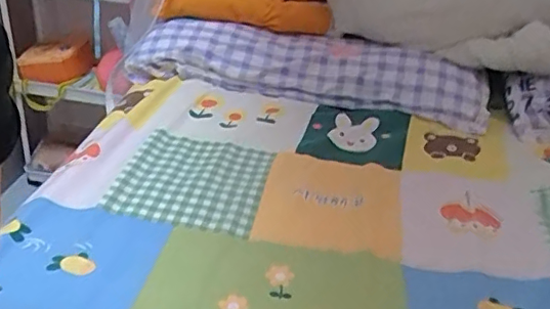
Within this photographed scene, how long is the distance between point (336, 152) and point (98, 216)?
370mm

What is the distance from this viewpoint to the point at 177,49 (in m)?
1.029

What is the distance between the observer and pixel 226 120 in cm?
95.5

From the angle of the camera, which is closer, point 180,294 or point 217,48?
point 180,294

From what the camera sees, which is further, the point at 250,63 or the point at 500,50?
the point at 250,63

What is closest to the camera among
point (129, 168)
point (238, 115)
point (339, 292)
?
point (339, 292)

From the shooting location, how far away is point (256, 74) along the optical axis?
3.311 ft

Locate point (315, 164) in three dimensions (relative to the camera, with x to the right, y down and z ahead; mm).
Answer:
(60, 14, 863)

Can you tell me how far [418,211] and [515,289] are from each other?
0.183 meters

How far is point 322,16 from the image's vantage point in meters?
1.085

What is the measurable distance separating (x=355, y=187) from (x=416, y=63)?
10.62 inches

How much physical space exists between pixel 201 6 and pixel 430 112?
1.502ft

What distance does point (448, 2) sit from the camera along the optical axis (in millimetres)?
1013

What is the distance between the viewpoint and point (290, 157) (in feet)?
2.876

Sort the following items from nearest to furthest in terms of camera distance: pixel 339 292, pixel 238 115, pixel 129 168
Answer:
pixel 339 292
pixel 129 168
pixel 238 115

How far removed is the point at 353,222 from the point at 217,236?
0.600 ft

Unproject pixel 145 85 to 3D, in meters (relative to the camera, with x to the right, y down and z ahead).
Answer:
(-0.232, -0.124, 1.052)

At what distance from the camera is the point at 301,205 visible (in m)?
0.821

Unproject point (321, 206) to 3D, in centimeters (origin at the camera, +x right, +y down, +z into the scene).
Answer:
(6.3, 7.1, 80.7)

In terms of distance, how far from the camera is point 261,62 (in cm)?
102.0

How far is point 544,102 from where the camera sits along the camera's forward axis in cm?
89.4

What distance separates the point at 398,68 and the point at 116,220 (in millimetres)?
509
